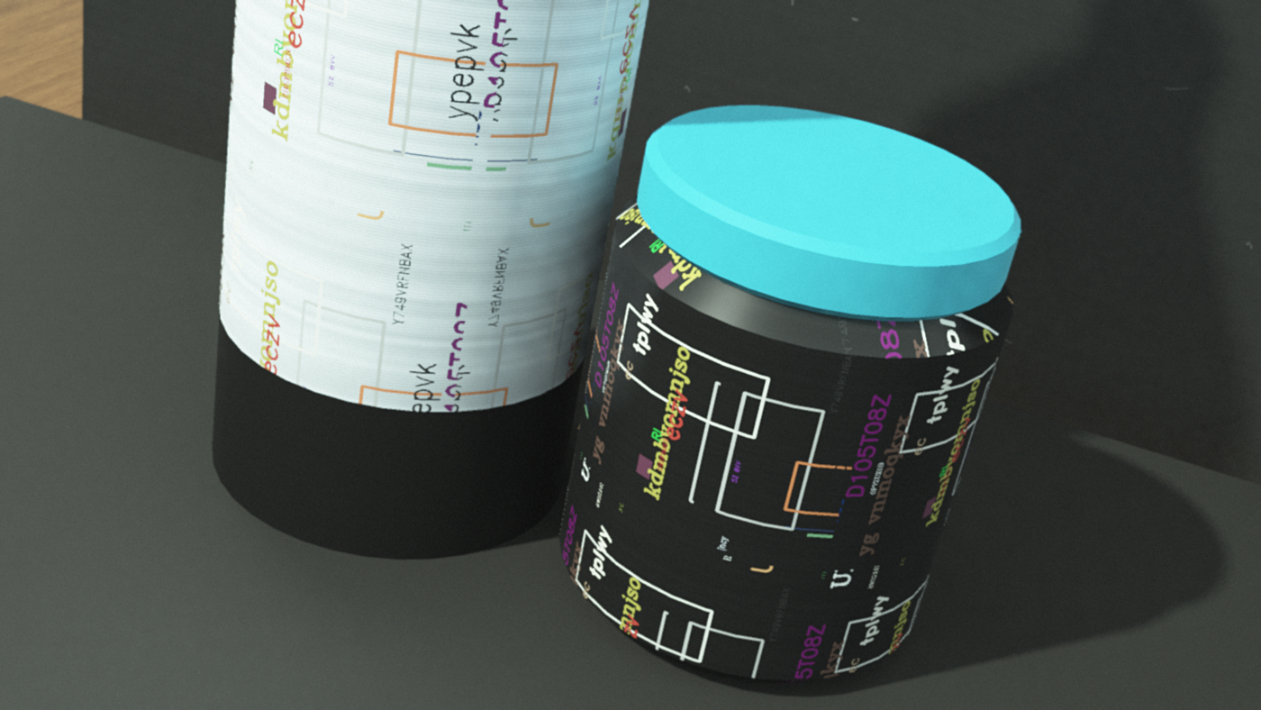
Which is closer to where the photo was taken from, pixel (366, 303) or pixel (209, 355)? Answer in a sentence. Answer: Pixel (366, 303) and pixel (209, 355) differ in depth, and the closer of them is pixel (366, 303).
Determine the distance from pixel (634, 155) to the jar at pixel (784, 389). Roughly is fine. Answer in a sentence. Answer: The jar at pixel (784, 389) lies at a distance from pixel (634, 155) of about 26 cm.
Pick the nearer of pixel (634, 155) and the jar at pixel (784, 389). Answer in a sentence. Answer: Comparing pixel (634, 155) with the jar at pixel (784, 389), the nearer to the camera is the jar at pixel (784, 389).
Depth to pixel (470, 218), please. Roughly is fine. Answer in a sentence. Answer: Along the camera's viewing axis, pixel (470, 218) is 33 cm out.
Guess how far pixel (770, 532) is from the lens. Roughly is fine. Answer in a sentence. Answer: Pixel (770, 532) appears at a camera distance of 32 cm.
